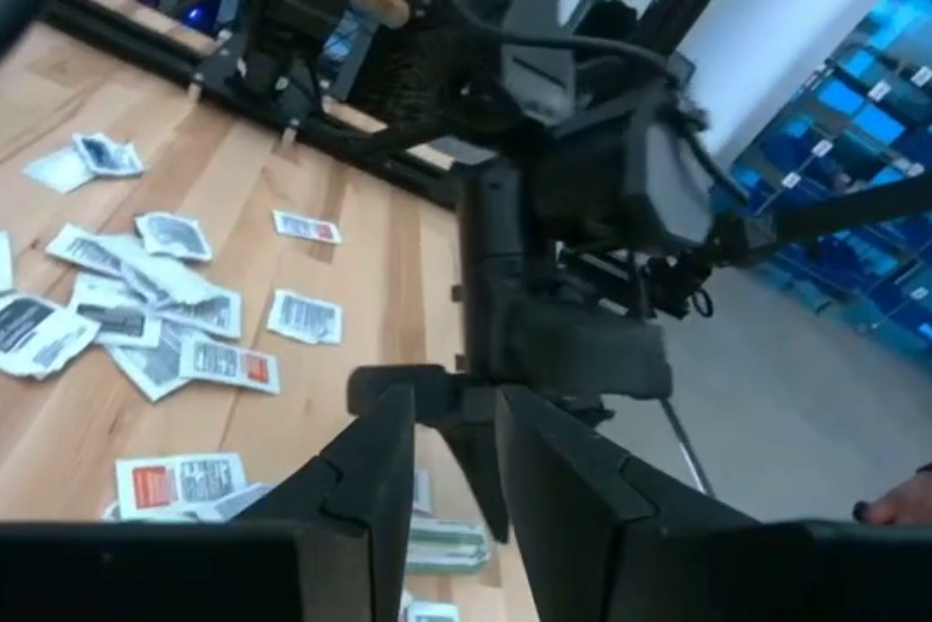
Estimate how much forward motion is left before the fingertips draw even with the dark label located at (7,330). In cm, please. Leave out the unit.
17.5
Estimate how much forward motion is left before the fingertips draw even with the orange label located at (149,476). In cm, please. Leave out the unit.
13.2
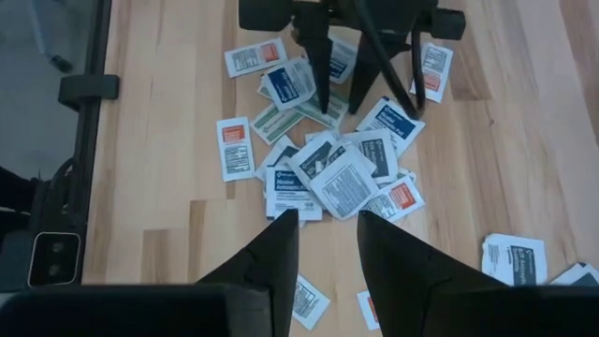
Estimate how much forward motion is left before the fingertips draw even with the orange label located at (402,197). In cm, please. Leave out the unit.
16.1
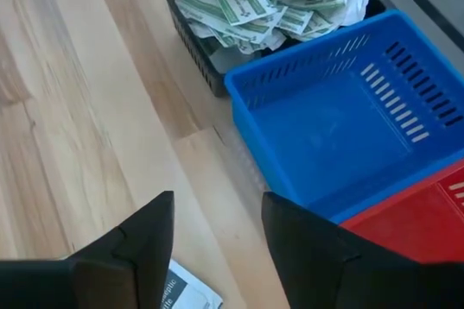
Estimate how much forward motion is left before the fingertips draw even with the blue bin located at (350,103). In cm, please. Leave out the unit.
14.9
